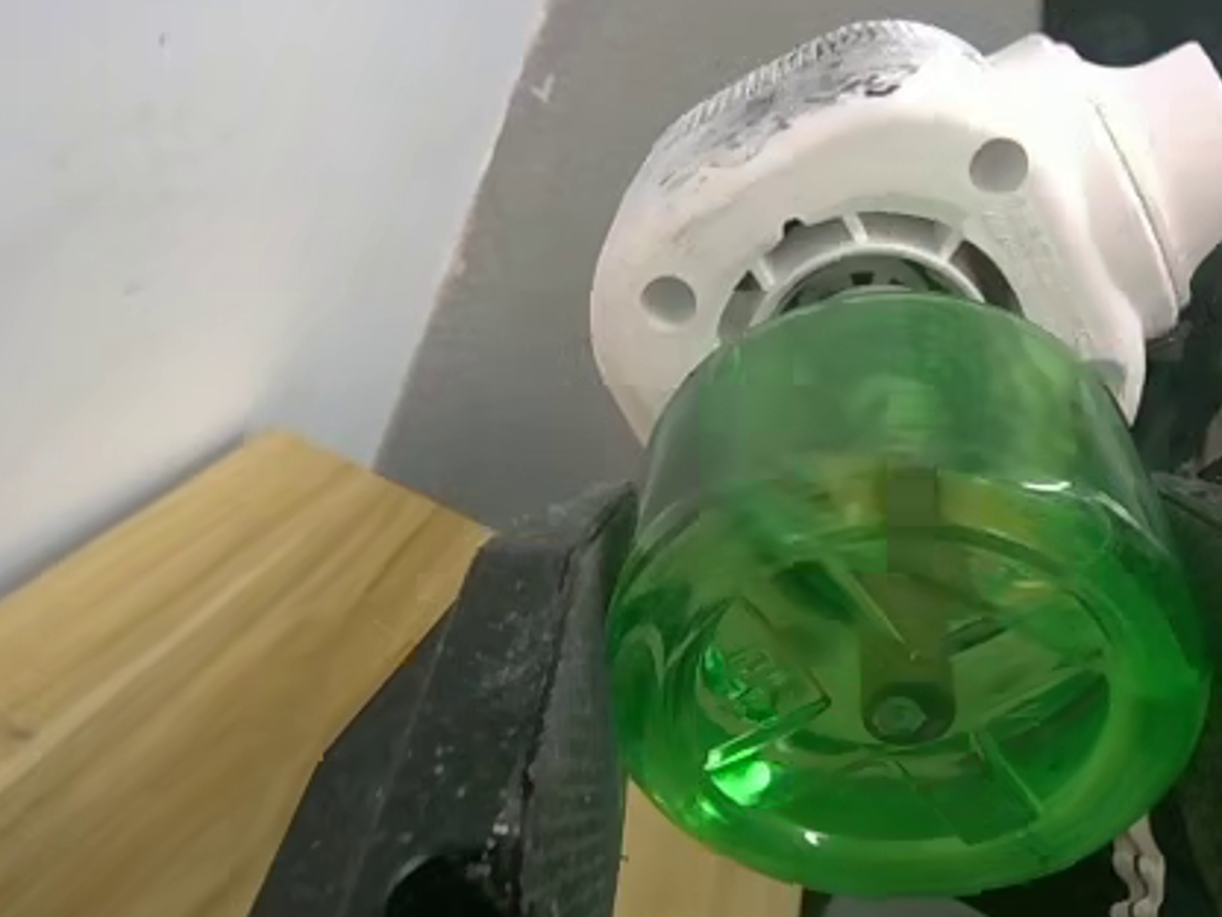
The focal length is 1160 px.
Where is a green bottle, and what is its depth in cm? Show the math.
Location: (906, 668)
Edge pixels: (907, 295), (907, 892)
Size in the image = 892 - 295 = 597 px
Actual size ~ 4.7 cm
Distance = focal length * actual size / size in the image = 1160 * 4.7 / 597 = 9.1 cm
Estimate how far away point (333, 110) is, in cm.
47.3
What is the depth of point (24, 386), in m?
0.359
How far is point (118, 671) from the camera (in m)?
0.375
